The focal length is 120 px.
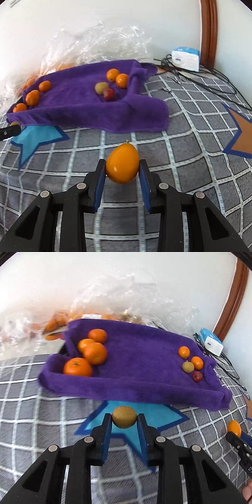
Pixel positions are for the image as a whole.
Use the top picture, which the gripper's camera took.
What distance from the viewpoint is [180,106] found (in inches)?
7.19

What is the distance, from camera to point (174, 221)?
0.04 metres

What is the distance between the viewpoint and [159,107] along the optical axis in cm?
16.0

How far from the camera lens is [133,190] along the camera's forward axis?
0.12 m

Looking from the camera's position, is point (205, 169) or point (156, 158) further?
point (156, 158)

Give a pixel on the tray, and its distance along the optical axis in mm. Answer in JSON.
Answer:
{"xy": [84, 117], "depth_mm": 176}

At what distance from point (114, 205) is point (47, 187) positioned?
0.09 metres

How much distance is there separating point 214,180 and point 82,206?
125 millimetres

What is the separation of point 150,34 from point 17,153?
0.49 m

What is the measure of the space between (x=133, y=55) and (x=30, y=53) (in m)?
0.47

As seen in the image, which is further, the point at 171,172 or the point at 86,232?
the point at 171,172

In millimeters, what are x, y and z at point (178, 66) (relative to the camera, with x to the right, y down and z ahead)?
(166, -189, 332)

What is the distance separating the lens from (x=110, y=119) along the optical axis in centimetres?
16.7

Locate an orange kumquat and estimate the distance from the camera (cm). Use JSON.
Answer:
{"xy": [122, 165], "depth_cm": 10.1}

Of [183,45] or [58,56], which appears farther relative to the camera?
[183,45]

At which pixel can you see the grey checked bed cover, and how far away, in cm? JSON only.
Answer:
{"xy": [179, 147], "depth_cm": 14.1}

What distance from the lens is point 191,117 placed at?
0.17 m

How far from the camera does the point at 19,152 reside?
0.533ft

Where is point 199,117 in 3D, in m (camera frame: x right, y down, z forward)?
(0.120, -0.016, 0.175)

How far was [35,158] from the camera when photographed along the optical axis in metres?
0.15

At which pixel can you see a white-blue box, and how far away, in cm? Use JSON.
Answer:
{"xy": [186, 57], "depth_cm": 29.8}
